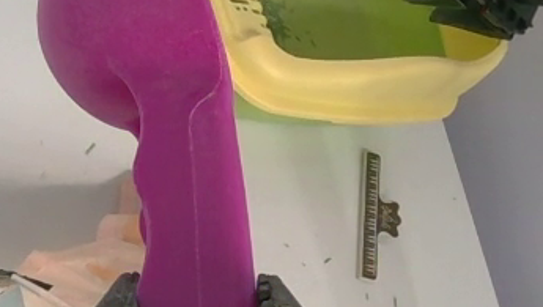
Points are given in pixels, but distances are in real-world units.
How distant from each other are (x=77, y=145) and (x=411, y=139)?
18.06 inches

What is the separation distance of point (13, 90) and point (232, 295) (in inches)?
15.97

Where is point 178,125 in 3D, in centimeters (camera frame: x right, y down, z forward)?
(-2.1, -0.6, 14.7)

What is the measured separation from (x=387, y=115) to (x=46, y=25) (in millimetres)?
484

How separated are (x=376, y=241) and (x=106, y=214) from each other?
0.322 m

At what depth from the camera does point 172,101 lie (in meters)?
0.151

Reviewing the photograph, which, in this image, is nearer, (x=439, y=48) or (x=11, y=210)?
(x=11, y=210)

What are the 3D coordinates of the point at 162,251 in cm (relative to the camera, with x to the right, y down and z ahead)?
(-2.1, 1.9, 13.0)

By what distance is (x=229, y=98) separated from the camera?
153 mm

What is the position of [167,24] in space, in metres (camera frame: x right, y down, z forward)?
(-0.024, -0.030, 0.158)

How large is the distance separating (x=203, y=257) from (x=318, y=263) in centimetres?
53.2

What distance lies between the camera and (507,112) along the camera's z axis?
2.975 feet

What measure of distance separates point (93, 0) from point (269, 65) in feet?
1.174

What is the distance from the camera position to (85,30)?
0.163 metres

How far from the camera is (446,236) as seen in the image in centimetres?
82.4

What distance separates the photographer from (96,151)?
1.686 feet

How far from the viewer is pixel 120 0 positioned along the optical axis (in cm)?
16.1

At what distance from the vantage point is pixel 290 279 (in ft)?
2.020

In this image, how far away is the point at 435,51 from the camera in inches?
28.57
